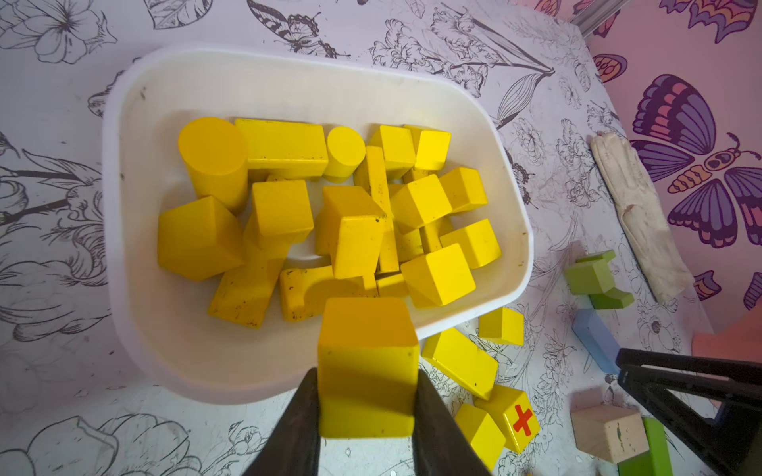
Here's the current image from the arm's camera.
> how wide the yellow cube is? In centimetres, please. Round it. Format: JSON
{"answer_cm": 3}
> Estimate how far the yellow cube at (366, 329) lies from the white tub at (289, 82) in the physical scene. In centimetres, please. Round it. Format: JSON
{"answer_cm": 15}
> Which of the white tub and the yellow cube is at the greater distance from the camera? Format: JSON
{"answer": "white tub"}
